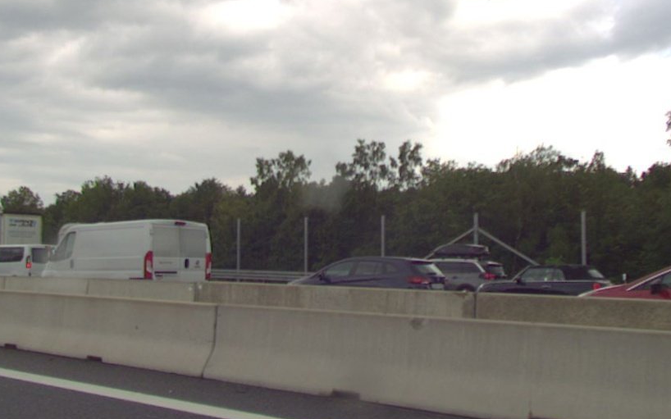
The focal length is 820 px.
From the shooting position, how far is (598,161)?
2781 inches

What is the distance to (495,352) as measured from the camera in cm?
700

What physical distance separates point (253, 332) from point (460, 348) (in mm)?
2474

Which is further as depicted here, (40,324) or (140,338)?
(40,324)

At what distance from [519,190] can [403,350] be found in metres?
65.9

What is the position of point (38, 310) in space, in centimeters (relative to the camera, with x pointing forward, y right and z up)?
(1115, -416, -137)

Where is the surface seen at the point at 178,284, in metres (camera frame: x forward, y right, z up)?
(15.85, -3.09, -1.44)

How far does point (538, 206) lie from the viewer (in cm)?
7504

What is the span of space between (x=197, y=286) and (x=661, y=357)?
418 inches

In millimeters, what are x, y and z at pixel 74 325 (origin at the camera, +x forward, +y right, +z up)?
(10641, -3481, -1495)

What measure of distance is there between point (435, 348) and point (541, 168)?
223 feet

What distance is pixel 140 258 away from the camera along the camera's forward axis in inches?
722

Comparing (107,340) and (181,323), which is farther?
(107,340)

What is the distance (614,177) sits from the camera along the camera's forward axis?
7025cm

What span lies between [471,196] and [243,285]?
57089 millimetres

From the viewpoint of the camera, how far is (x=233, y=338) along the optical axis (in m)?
8.85

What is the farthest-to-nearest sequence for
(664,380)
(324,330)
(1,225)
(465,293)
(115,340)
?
1. (1,225)
2. (465,293)
3. (115,340)
4. (324,330)
5. (664,380)

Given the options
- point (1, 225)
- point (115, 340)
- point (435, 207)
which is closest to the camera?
point (115, 340)

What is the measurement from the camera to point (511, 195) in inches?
3002

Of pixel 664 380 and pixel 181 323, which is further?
pixel 181 323

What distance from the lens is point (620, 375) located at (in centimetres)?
630

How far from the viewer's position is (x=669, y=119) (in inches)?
2439

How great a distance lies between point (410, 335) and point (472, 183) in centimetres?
6699
